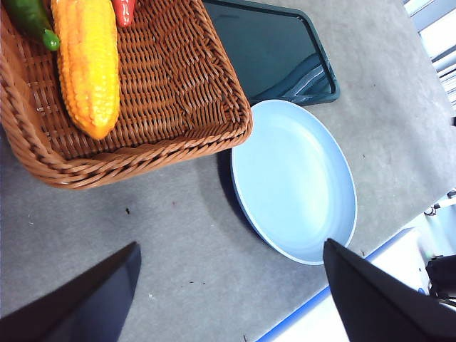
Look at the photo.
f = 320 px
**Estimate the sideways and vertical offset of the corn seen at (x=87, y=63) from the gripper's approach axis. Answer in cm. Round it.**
You'd move 11 cm left and 6 cm up.

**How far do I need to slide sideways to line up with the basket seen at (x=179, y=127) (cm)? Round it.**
Probably 5 cm left.

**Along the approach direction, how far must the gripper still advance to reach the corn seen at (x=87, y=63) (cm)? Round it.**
15 cm in the pointing direction.

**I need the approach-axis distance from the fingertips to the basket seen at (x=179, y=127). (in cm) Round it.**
Looks like 21 cm.

